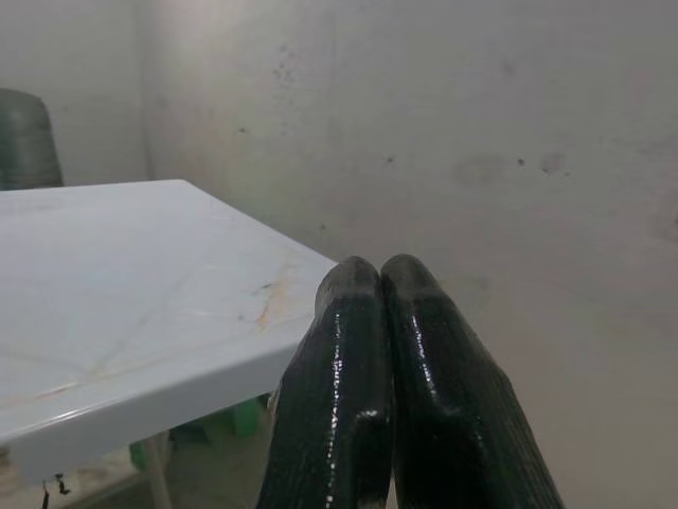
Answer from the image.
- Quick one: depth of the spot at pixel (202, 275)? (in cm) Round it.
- 49 cm
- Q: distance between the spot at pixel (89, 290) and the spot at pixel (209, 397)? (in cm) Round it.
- 21 cm
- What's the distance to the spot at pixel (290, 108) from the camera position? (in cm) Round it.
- 94 cm
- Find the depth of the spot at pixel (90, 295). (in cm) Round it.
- 43 cm
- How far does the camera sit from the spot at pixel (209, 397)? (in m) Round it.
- 0.33 m
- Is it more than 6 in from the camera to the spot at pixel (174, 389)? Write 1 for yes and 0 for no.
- 1
